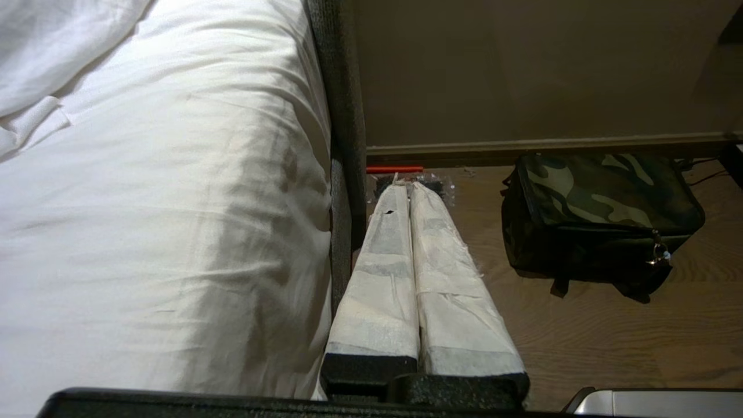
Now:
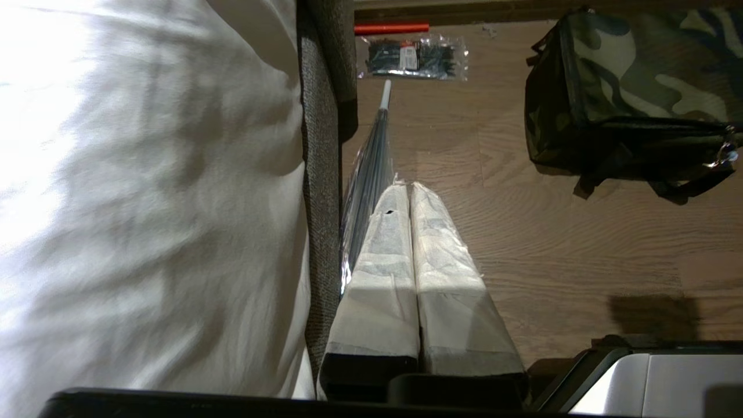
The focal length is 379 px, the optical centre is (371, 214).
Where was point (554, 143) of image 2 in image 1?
[525, 248]
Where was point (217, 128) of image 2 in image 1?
[294, 175]
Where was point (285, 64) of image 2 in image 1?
[324, 165]
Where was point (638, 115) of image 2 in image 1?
[583, 221]
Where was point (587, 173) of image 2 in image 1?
[558, 275]
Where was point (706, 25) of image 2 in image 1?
[620, 163]
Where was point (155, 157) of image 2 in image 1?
[273, 170]
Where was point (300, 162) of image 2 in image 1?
[328, 231]
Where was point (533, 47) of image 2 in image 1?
[503, 182]
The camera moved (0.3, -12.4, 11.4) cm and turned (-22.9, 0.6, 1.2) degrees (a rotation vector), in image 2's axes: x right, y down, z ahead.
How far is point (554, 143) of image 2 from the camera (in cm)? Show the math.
Match in image 1: (525, 248)
Lens distortion: small
Corrected for the turn = (525, 248) rotated by (22.9, -0.6, -1.2) degrees = (527, 89)
Shift in y = 89 - 143 = -54 px
Pixels from centre = 89 - 214 = -125 px
Depth = (focal length · move down - pixels from centre · move ahead) / shift = (379 · (-12.4) - (-125) · 11.4) / (-54) = (-4699.6 - (-1425)) / (-54) = -3274.6 / (-54) = 60.6 cm
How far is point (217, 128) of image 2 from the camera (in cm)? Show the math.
Match in image 1: (294, 175)
Lens distortion: small
Corrected for the turn = (294, 175) rotated by (22.9, -0.6, -1.2) degrees = (277, 8)
Shift in y = 8 - 128 = -120 px
Pixels from centre = 8 - 214 = -206 px
Depth = (focal length · move down - pixels from centre · move ahead) / shift = (379 · (-12.4) - (-206) · 11.4) / (-120) = (-4699.6 - (-2348.4)) / (-120) = -2351.2 / (-120) = 19.6 cm
